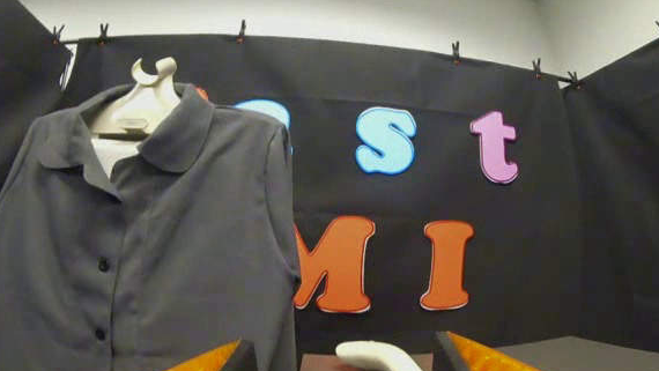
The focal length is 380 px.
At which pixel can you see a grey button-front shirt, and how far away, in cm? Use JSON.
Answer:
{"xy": [142, 267], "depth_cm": 40.4}

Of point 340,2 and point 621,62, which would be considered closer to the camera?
point 621,62

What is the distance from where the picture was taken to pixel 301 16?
83.20 inches

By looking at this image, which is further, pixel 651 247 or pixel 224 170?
pixel 651 247

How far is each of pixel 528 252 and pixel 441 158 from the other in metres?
0.50

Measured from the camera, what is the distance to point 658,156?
93.5 centimetres

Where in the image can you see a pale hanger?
(150, 93)

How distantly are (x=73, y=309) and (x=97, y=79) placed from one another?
1.23 m

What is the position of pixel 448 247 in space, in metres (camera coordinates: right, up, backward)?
(0.379, -0.230, -1.158)

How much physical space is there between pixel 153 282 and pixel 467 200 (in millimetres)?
1053

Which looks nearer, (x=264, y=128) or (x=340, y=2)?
(x=264, y=128)

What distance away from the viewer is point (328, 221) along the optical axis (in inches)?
45.13

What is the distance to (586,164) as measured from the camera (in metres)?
1.27

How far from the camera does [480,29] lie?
88.72 inches

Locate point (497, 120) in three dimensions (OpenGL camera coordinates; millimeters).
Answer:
(629, 281, -1306)

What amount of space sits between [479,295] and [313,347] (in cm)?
56.5

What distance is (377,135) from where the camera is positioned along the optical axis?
1232mm

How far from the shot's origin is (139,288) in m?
0.39

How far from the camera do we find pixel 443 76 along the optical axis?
135.7 centimetres
